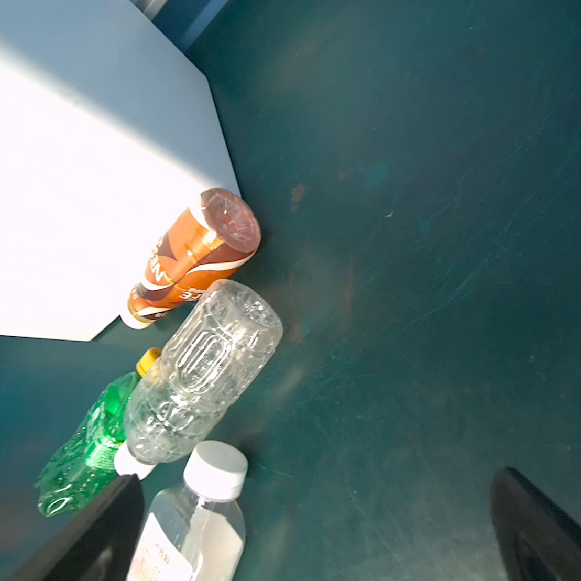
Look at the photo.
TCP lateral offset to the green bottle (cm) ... left: 18.9
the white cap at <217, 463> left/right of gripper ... left
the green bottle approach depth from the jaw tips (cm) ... 14.1
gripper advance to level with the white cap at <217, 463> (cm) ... 10.1
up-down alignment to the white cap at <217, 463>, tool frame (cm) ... down: 11.5
